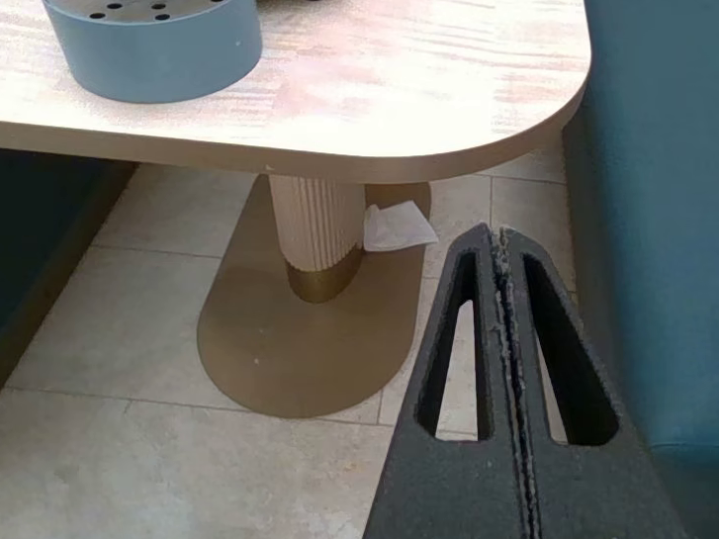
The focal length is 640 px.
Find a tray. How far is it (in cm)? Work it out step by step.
Location: (151, 46)
Opposite edges: (53, 28), (257, 14)
Apparent size = √((257 − 53)² + (28 − 14)²) = 204 px
Physical size ≈ 11.3 cm
Depth = focal length × physical size ÷ apparent size = 640 × 11.3 ÷ 204 = 35.5 cm
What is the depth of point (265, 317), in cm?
113.8
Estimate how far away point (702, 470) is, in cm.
61.9
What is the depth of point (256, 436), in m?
0.996
